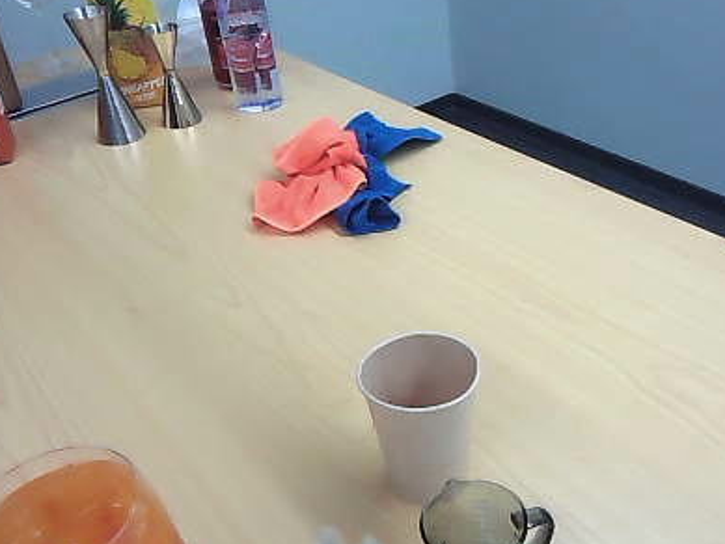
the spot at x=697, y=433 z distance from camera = 57.7 centimetres
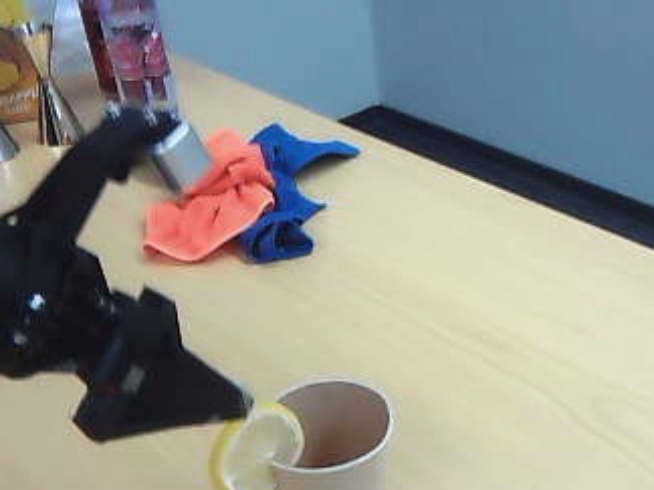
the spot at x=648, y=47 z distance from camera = 198.3 centimetres
